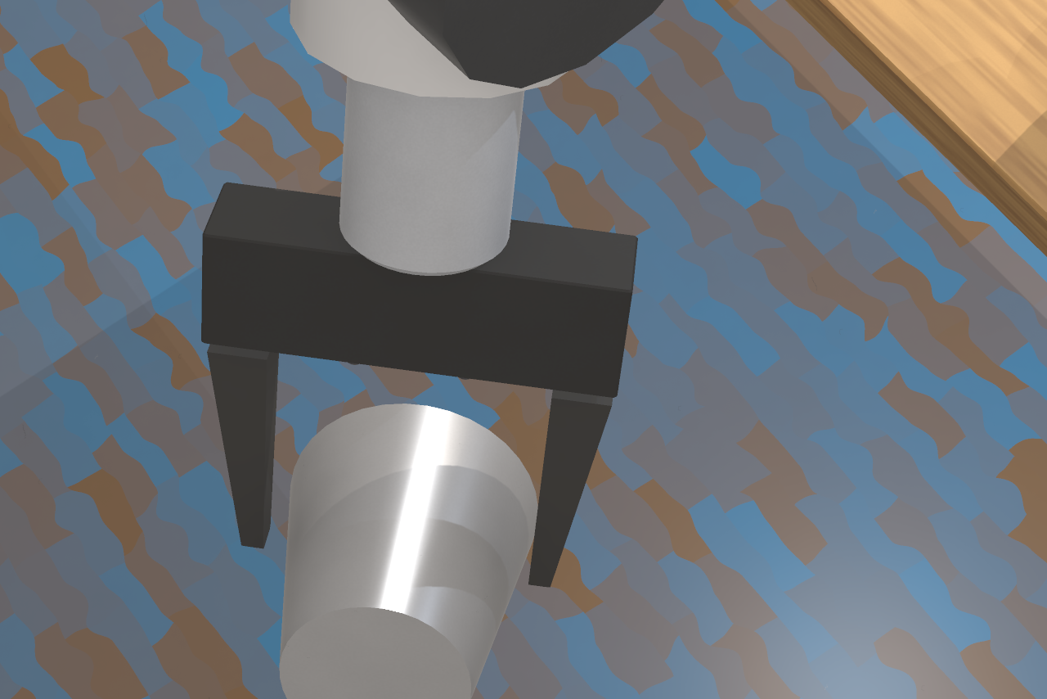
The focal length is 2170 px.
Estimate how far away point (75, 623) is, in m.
1.869
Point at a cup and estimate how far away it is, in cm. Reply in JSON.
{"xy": [400, 555], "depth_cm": 69.0}
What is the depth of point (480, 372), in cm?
65.5
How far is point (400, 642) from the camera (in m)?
0.680
